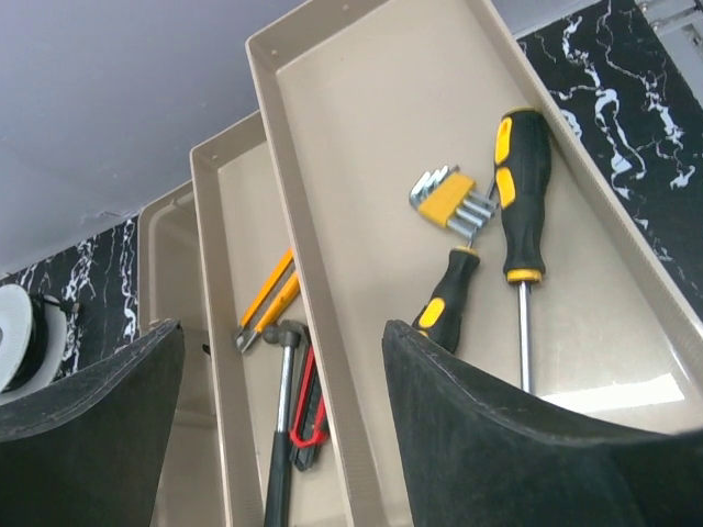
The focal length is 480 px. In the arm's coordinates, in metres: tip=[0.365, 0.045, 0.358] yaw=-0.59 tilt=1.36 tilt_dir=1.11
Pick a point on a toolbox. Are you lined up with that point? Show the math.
Toolbox: at (392, 77)
Where the gripper would land if lowered straight down: (424, 401)
Offset right in the image: about 0.012 m (as if seen from straight overhead; perspective puts the point's pixel left of the landing spot)
Offset up in the image: about 0.234 m
Image right, in the arm's axes = (cos(yaw), sin(yaw)) = (cos(-0.59), sin(-0.59)) = (0.831, -0.556)
Image up, in the arm's axes = (-sin(yaw), cos(yaw)) = (0.556, 0.831)
Move = offset right * image right + offset up * image up = 0.012 * (0.831, -0.556) + 0.234 * (0.556, 0.831) = (0.140, 0.188) m
New position = tip + move = (0.365, 0.045) + (0.140, 0.188) = (0.505, 0.233) m
Length of the move = sqrt(0.140^2 + 0.188^2) = 0.234 m
Lined up (within 0.02 m)? 0.234 >= 0.02, so no
